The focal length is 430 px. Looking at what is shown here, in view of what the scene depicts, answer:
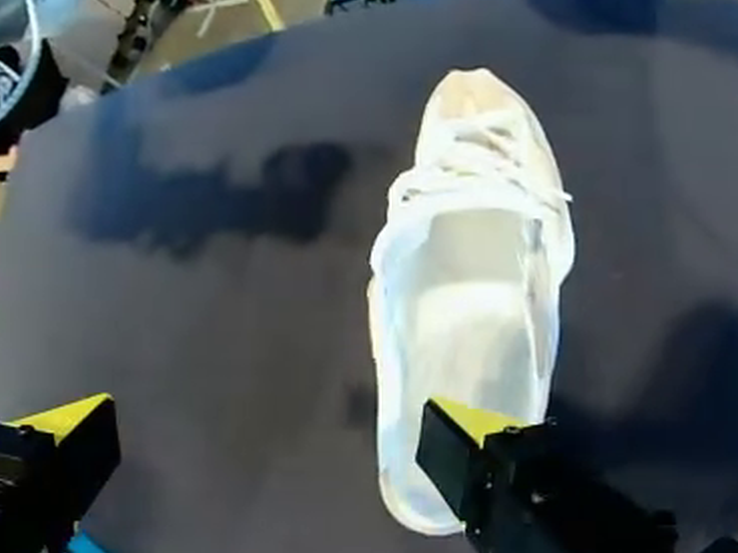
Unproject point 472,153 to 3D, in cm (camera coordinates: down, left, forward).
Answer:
(-6.3, -5.6, 21.3)

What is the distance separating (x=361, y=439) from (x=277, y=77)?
358mm

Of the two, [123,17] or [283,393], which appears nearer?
[283,393]

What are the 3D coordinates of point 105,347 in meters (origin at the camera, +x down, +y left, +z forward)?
(0.089, 0.299, 0.417)

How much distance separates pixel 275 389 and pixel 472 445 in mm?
270

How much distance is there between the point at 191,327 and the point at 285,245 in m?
0.124

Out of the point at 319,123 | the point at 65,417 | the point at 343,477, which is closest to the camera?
the point at 65,417

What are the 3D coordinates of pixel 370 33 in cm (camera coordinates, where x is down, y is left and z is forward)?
(-23.9, -1.2, 37.3)

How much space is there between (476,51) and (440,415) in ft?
1.090

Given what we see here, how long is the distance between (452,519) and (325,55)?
40.6cm

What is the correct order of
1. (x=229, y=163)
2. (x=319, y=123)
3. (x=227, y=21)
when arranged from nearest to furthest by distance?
(x=319, y=123)
(x=229, y=163)
(x=227, y=21)

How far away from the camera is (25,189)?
60.2cm

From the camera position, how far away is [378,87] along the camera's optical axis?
357mm

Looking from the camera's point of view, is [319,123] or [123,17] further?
[123,17]

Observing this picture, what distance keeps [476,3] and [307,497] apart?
457mm

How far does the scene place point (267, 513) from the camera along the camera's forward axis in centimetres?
30.7

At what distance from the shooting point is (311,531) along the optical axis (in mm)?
291

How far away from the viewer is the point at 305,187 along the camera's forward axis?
0.362 metres

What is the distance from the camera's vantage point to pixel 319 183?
0.358 metres

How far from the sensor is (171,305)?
0.391 meters

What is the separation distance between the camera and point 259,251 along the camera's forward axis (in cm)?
36.5

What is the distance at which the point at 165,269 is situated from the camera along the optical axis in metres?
0.404
